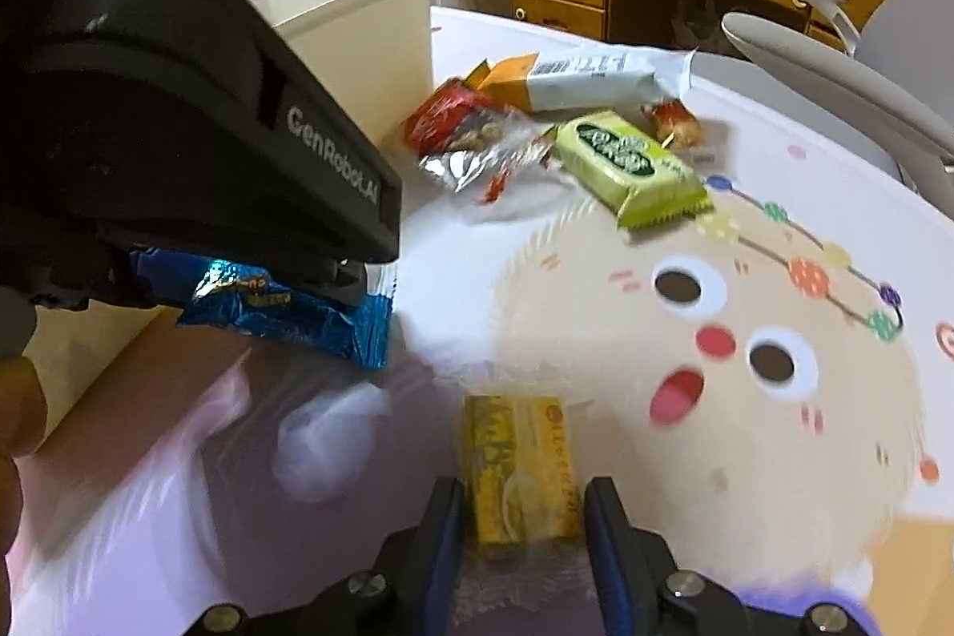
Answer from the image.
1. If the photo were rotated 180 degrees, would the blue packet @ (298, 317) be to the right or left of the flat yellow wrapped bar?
right
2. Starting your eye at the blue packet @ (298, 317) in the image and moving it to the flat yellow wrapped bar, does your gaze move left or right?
right
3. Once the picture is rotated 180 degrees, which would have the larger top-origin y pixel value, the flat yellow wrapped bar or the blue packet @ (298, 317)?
the blue packet
